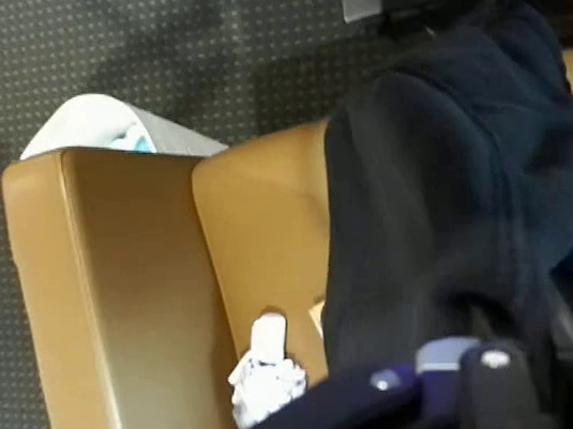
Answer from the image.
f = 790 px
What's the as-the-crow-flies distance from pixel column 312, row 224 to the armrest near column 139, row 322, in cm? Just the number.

25

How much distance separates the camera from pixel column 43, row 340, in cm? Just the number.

97

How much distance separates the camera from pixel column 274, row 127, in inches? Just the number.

63

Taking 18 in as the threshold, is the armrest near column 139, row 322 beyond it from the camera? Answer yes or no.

Yes.

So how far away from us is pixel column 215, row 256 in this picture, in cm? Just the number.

115

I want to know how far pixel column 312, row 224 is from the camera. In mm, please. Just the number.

1055

